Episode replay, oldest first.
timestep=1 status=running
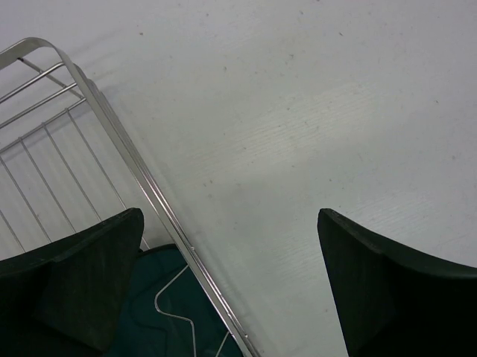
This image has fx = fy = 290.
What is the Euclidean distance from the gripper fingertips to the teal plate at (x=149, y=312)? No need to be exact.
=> around 22cm
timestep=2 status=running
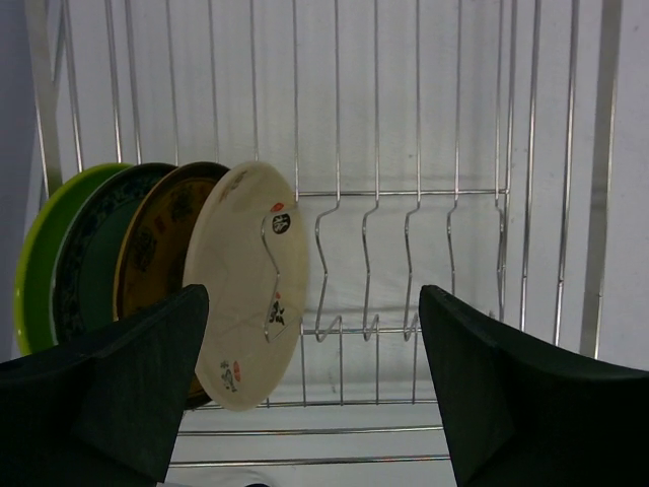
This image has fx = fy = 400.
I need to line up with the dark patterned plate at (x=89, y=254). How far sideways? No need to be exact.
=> left 11cm
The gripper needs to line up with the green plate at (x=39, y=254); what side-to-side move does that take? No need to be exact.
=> left 12cm
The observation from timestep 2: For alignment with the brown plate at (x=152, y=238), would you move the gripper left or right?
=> left
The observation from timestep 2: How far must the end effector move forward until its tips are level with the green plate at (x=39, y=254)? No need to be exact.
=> around 2cm
